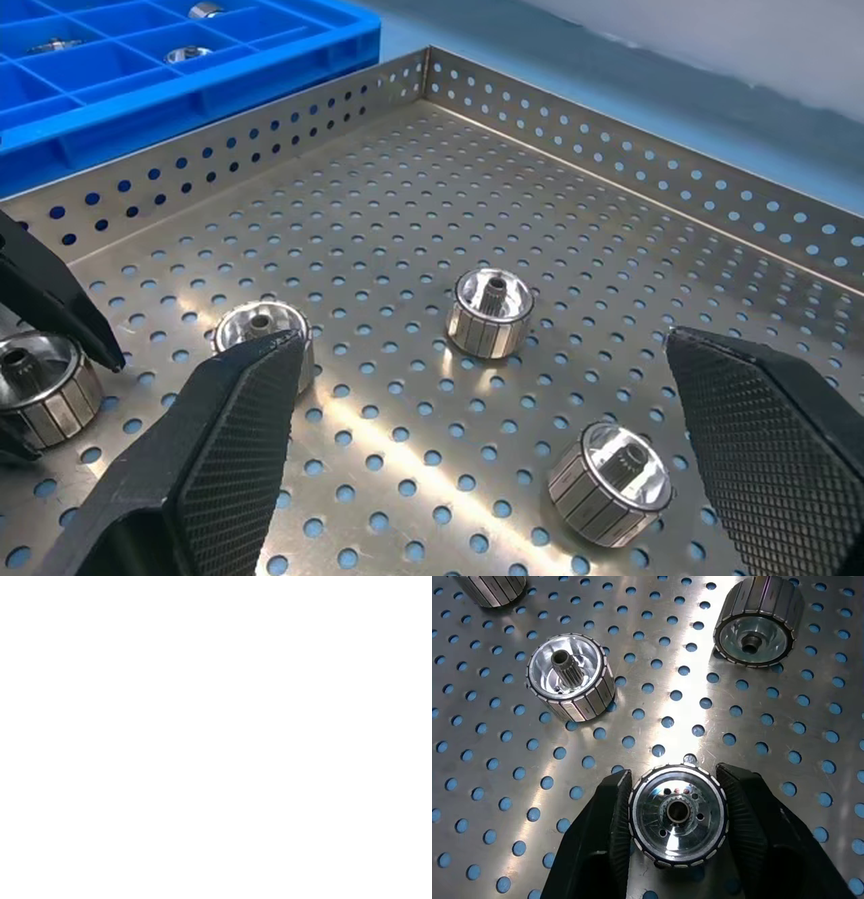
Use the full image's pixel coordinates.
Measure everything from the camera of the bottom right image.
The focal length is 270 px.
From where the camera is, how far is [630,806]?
3.84 inches

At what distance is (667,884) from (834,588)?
0.20m

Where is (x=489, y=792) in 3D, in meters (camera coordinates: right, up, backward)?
(-0.080, -0.028, -0.133)

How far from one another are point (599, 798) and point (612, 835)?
0.064 ft

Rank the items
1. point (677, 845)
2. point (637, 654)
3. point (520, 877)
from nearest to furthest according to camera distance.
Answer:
point (677, 845) → point (520, 877) → point (637, 654)

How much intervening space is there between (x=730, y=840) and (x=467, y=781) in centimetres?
13.1

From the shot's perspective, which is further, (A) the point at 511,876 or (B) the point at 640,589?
(B) the point at 640,589

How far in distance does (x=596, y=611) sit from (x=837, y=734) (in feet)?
0.51

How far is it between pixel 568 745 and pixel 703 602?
0.394 ft

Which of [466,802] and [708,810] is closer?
[708,810]

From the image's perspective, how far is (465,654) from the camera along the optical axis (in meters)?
0.16

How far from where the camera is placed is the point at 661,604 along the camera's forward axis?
0.17 meters

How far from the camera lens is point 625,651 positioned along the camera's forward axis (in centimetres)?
15.6

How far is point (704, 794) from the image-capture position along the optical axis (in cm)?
9.6

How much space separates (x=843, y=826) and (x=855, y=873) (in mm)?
19

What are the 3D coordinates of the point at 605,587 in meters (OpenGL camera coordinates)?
(-0.028, 0.101, -0.176)

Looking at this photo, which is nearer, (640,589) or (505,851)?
(505,851)

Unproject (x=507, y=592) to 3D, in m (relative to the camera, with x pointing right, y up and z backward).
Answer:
(-0.092, 0.096, -0.172)

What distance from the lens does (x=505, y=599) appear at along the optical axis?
0.17m

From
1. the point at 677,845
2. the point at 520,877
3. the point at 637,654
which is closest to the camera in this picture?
the point at 677,845

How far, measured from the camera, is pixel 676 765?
98 mm

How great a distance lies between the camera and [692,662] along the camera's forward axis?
150mm

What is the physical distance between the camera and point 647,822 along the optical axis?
3.76 inches
